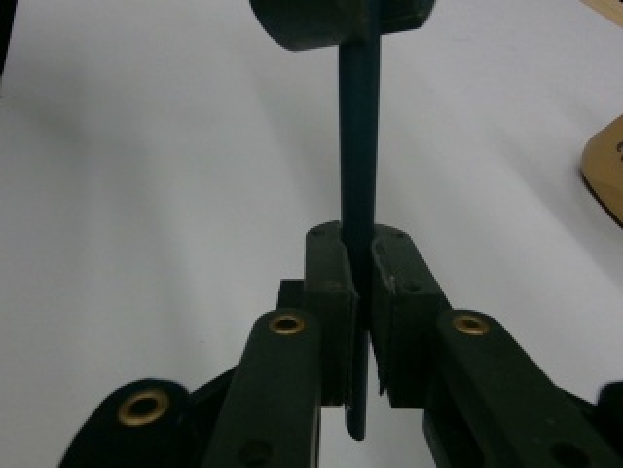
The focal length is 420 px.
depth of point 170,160 Roughly 22.7 cm from the viewpoint.
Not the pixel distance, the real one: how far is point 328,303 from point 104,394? Just about 11.8 cm.
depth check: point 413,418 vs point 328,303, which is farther Point 413,418 is farther.
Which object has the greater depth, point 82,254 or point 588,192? Point 588,192 lies farther out.
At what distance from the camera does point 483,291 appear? The depth is 18.8 cm.
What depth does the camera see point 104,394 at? Its depth is about 15.1 cm.
